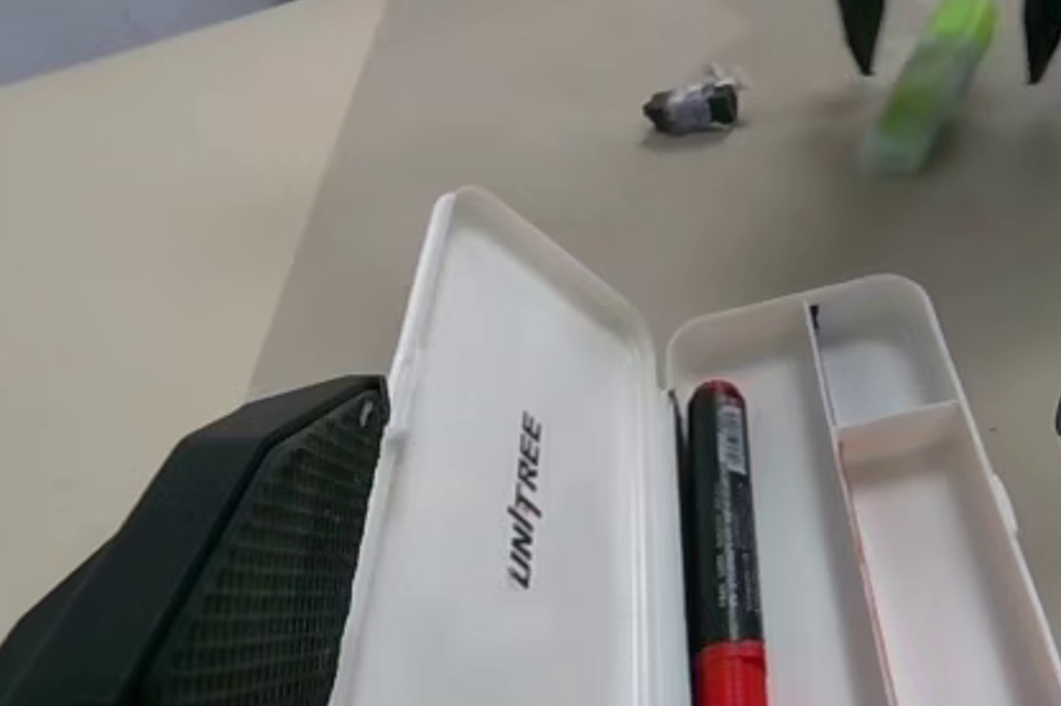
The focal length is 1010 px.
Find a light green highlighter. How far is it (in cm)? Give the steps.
Pixel: (929, 90)
Edges: (904, 69), (963, 99)
Apparent size = √((963 - 904)² + (99 - 69)²) = 66 px
Real size ≈ 2.7 cm
Distance = focal length × real size / apparent size = 1010 × 2.7 / 66 = 41.3 cm
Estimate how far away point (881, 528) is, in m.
0.27
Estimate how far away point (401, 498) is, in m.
0.20
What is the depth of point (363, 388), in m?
0.10
